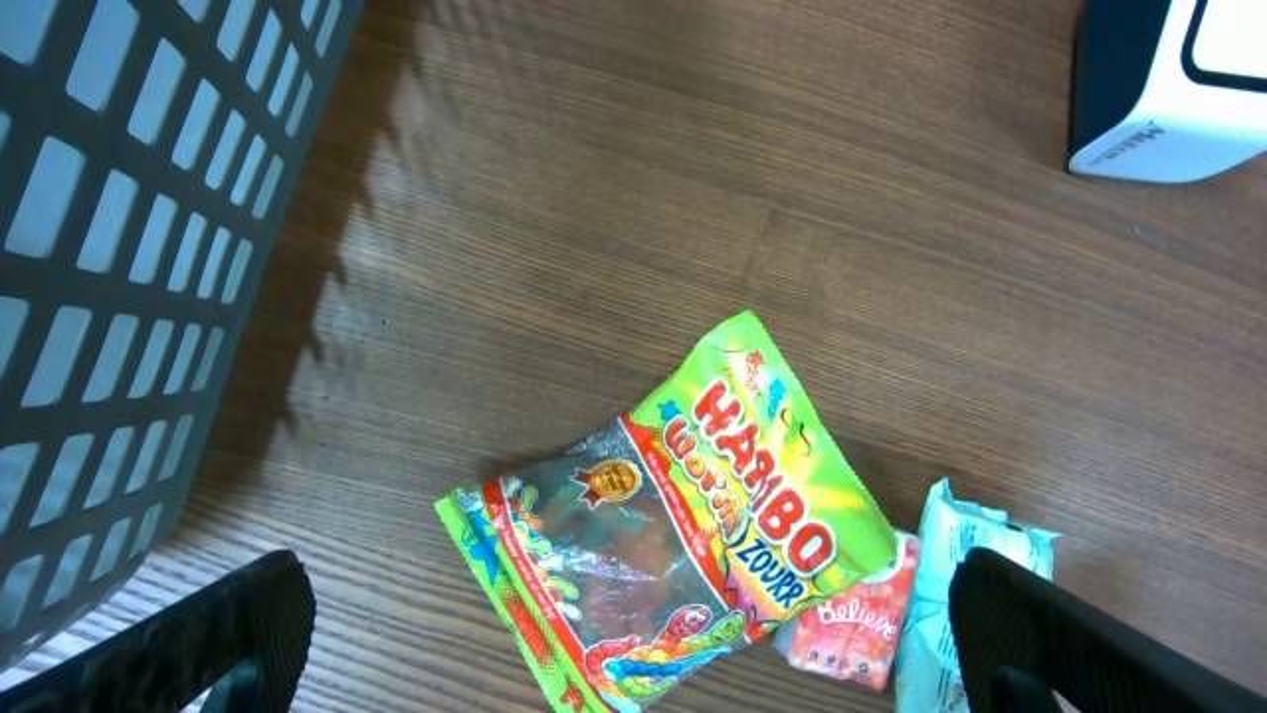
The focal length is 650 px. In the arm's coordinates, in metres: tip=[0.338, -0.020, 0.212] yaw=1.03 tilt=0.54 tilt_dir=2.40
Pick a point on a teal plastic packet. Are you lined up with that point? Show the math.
Teal plastic packet: at (961, 525)
Going straight down, the gripper lands at: (580, 462)
Gap right in the picture ≈ 0.182 m
Gap up in the picture ≈ -0.029 m
Picture right, in the arm's axes = (cos(yaw), sin(yaw)) = (cos(1.03), sin(1.03)) = (0.515, 0.857)
Picture up, in the arm's axes = (-sin(yaw), cos(yaw)) = (-0.857, 0.515)
Move = gap right × picture right + gap up × picture up = 0.182 × (0.515, 0.857) + (-0.029) × (-0.857, 0.515) = (0.119, 0.141) m
Goal = tip + move = (0.338, -0.020) + (0.119, 0.141) = (0.457, 0.121) m
Distance to move = √(0.119² + 0.141²) = 0.185 m
Lined up (within 0.02 m)? 0.185 ≥ 0.02, so no
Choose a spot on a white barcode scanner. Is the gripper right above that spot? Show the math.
White barcode scanner: at (1169, 125)
Going straight down, the gripper lands at: (580, 462)
Gap right in the picture ≈ 0.279 m
Gap up in the picture ≈ 0.163 m
Picture right, in the arm's axes = (cos(yaw), sin(yaw)) = (cos(1.03), sin(1.03)) = (0.515, 0.857)
Picture up, in the arm's axes = (-sin(yaw), cos(yaw)) = (-0.857, 0.515)
Move = gap right × picture right + gap up × picture up = 0.279 × (0.515, 0.857) + 0.163 × (-0.857, 0.515) = (0.004, 0.323) m
Goal = tip + move = (0.338, -0.020) + (0.004, 0.323) = (0.342, 0.303) m
Distance to move = √(0.004² + 0.323²) = 0.323 m
Lined up (within 0.02 m)? 0.323 ≥ 0.02, so no
